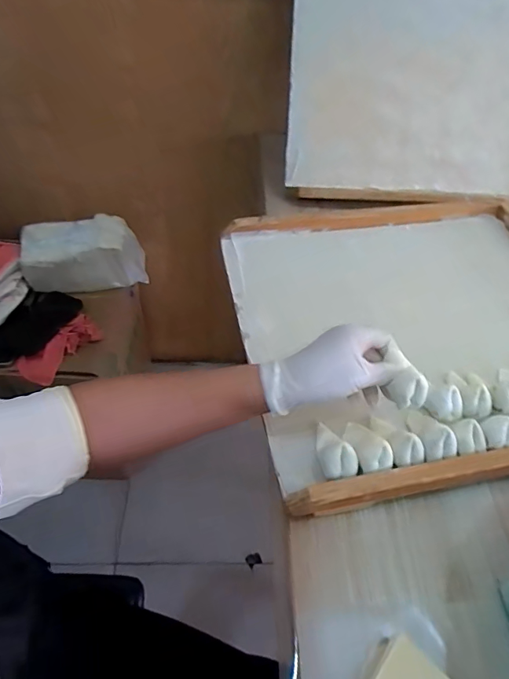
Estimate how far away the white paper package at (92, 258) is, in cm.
95.3
